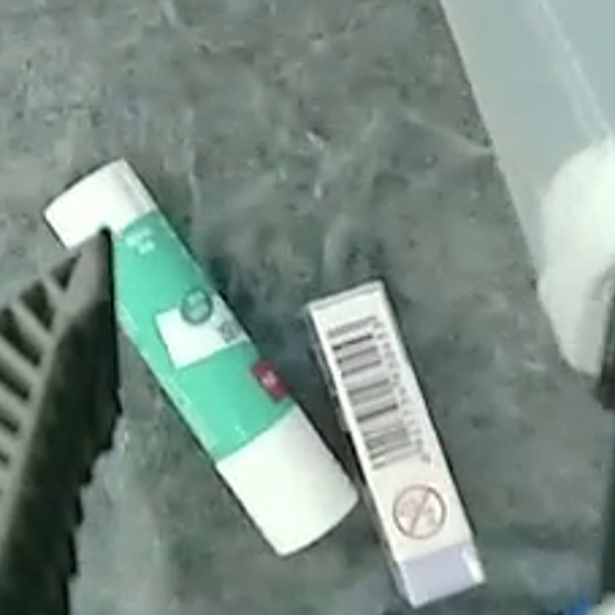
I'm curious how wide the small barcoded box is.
about 0.6 in
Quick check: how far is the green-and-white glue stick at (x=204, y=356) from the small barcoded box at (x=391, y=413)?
about 1.5 in
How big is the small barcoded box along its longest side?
about 2.4 in
